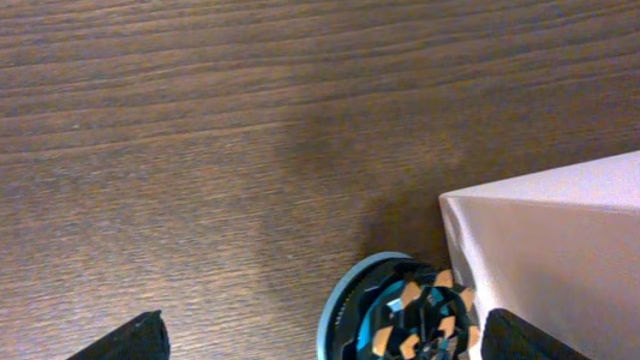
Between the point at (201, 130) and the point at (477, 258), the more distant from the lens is the point at (201, 130).
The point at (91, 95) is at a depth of 15 centimeters.
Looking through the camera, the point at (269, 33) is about 15 centimeters away.
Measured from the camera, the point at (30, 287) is 15 centimeters away.
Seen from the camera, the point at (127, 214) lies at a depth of 15 centimeters.
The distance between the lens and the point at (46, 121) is 15 centimeters.
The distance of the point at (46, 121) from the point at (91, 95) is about 2 centimeters.
